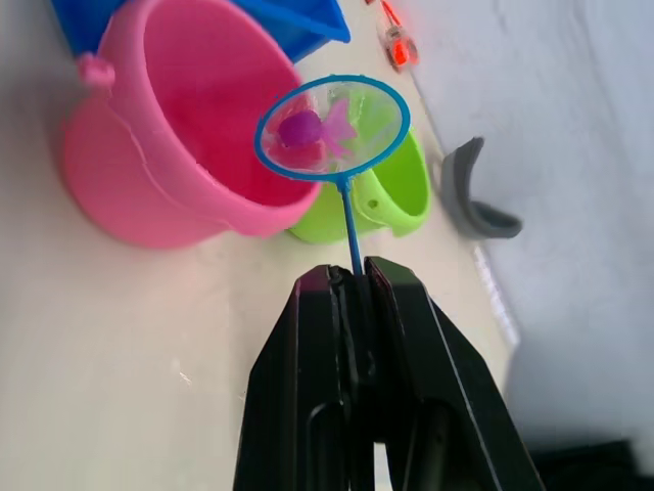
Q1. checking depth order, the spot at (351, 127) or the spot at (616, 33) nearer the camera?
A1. spot at (351, 127)

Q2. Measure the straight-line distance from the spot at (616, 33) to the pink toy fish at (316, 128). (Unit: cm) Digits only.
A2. 62

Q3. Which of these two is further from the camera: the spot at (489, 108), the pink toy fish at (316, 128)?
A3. spot at (489, 108)

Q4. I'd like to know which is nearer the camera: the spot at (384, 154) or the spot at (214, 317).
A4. spot at (384, 154)

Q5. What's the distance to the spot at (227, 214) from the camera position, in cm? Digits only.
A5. 17

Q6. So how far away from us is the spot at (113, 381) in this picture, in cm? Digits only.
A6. 19

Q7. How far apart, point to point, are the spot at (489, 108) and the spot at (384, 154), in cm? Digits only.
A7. 59

